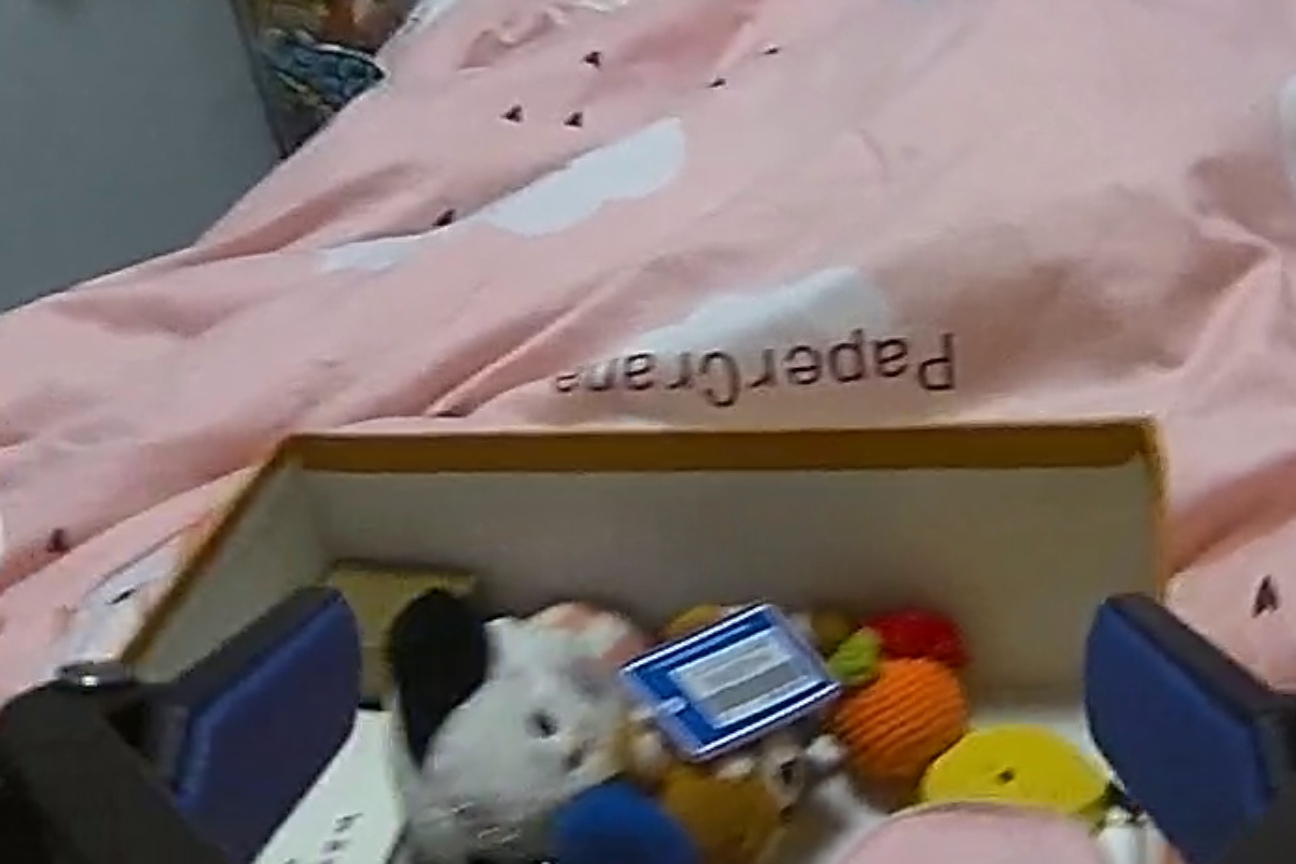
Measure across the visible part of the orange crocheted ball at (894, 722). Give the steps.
True size ≈ 4.3 cm
Opposite edges: (851, 766), (949, 669)
Size in the image = √((949 − 851)² + (766 − 669)²) = 138 px
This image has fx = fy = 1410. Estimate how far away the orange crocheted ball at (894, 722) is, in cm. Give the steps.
Distance = focal length × true size / size in the image = 1410 × 4.3 / 138 = 43.9 cm
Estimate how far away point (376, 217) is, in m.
0.788
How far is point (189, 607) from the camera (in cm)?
41.7
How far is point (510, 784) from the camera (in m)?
0.388
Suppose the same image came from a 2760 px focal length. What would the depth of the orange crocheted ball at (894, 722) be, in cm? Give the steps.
Distance = focal length × true size / size in the image = 2760 × 4.3 / 138 = 86.0 cm
